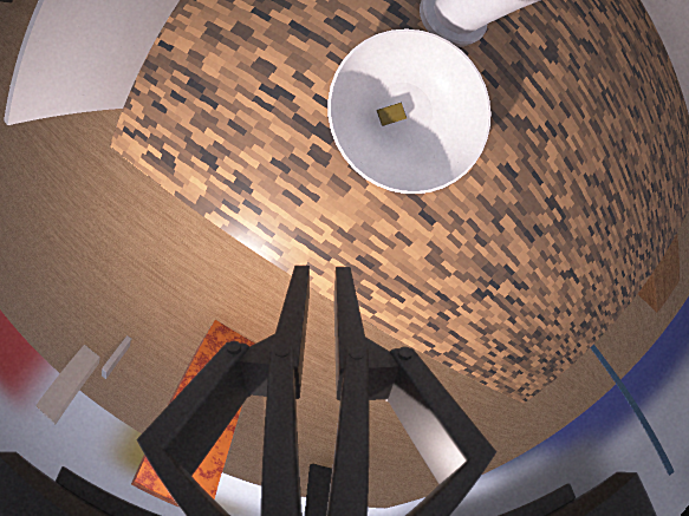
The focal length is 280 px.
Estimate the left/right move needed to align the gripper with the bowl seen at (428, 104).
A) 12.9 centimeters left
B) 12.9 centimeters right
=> B
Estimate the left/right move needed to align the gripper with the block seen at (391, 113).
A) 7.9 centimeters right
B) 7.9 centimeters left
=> A
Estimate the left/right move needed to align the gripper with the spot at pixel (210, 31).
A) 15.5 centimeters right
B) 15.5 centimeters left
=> B
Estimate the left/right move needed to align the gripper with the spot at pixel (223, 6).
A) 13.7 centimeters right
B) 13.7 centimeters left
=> B
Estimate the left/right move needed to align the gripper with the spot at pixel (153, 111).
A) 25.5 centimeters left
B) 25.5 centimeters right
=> A
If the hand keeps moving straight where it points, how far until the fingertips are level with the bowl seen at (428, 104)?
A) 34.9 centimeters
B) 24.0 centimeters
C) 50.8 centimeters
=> B
